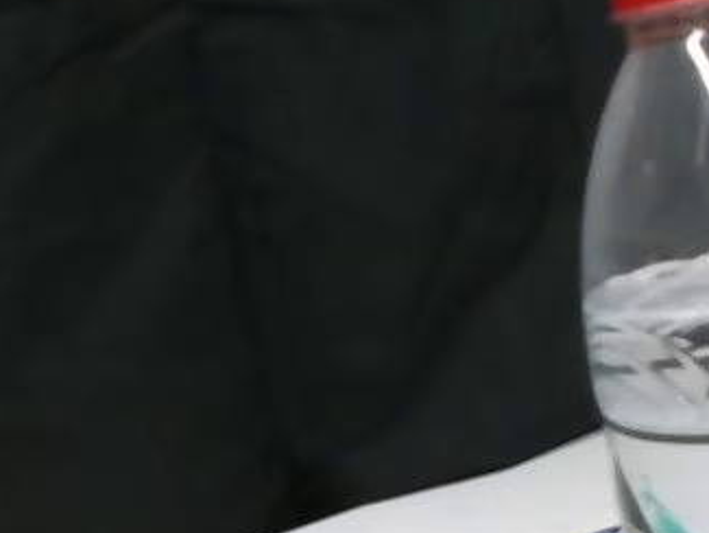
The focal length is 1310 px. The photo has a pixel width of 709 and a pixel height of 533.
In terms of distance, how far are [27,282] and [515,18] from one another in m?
0.261

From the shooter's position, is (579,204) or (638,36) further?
(579,204)

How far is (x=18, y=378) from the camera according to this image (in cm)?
56.7

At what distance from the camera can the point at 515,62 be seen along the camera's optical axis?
2.107ft

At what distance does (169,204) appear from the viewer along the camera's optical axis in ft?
1.958

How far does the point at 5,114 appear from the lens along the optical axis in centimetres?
54.9

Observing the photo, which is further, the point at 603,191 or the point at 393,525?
the point at 393,525

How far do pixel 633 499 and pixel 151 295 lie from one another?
359 millimetres

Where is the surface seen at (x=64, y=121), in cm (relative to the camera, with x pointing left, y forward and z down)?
(12.3, 56.4, -6.1)

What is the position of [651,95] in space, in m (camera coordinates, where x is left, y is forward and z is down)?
(-0.057, 0.260, -0.033)

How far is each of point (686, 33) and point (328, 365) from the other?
0.400 meters

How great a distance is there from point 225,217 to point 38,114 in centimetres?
10.2

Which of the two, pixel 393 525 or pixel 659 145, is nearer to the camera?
pixel 659 145

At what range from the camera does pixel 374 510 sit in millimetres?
639

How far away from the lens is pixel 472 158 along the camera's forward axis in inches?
25.11

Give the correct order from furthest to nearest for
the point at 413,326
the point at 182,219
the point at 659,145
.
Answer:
the point at 413,326 > the point at 182,219 > the point at 659,145

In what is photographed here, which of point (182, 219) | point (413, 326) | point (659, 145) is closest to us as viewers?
point (659, 145)

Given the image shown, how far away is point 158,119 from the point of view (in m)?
0.591

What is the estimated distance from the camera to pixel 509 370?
0.655 m

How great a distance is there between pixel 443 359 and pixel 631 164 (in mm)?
393

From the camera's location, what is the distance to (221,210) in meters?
0.615

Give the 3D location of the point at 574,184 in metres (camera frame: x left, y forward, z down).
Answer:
(-0.110, 0.661, -0.040)

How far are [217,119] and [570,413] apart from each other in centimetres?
23.2
